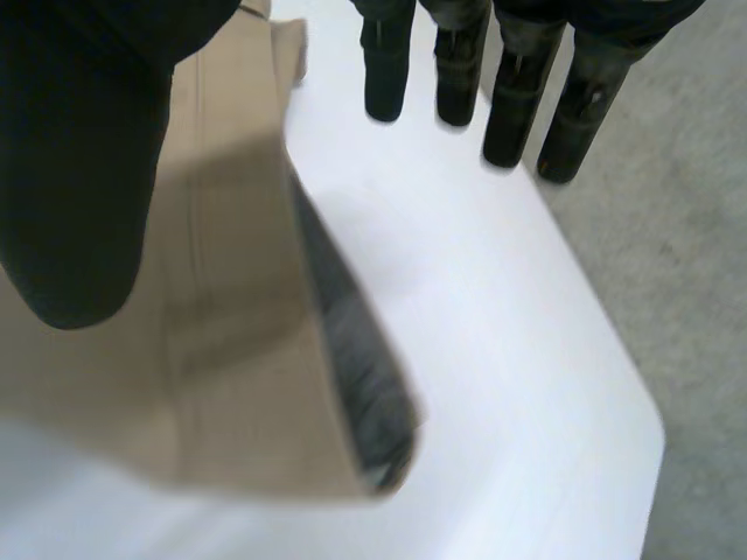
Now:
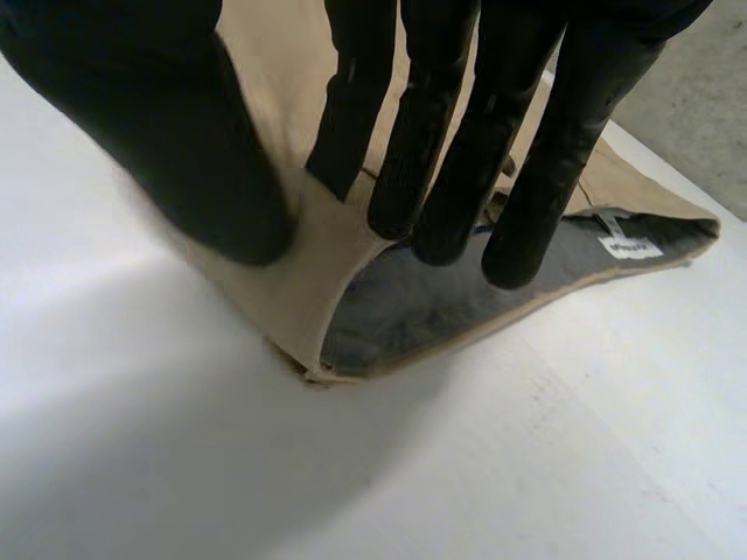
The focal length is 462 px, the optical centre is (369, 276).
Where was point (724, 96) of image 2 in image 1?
[554, 76]
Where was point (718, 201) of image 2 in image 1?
[526, 169]
